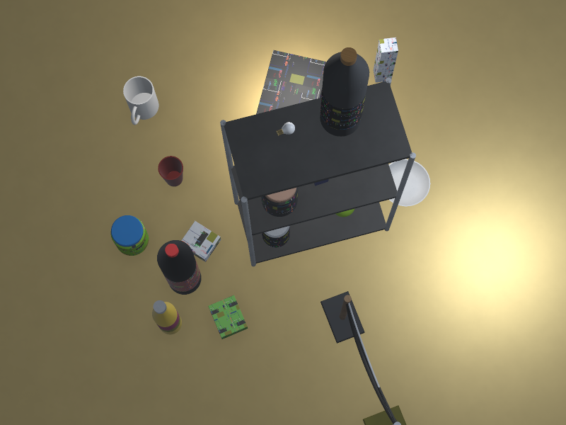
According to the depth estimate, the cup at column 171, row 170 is 2.73 m from the camera.
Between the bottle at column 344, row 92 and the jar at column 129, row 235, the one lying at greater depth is the jar.
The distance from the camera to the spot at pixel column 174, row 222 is 2.70 m.
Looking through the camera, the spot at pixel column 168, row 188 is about 2.73 m away.
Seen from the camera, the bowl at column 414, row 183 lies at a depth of 2.73 m.
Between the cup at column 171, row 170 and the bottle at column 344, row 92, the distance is 0.93 m.
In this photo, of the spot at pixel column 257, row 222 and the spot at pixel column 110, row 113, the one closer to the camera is the spot at pixel column 257, row 222.
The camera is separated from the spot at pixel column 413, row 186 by 2.72 m.
